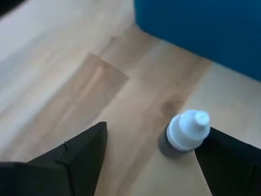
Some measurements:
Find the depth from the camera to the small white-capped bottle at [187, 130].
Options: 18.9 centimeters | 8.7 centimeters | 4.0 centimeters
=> 8.7 centimeters
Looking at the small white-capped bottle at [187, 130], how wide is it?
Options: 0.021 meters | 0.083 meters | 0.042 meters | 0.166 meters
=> 0.021 meters
